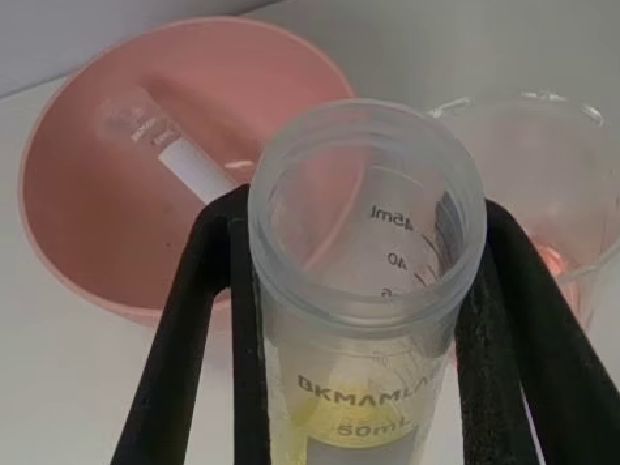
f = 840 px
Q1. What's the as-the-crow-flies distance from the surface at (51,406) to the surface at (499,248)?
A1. 12.9 inches.

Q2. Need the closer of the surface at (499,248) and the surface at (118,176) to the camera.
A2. The surface at (499,248).

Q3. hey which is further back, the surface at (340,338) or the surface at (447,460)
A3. The surface at (447,460).

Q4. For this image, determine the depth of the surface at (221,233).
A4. 4.7 inches.

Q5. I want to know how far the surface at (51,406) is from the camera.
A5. 15.5 inches.

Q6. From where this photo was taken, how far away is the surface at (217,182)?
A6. 14.9 inches.

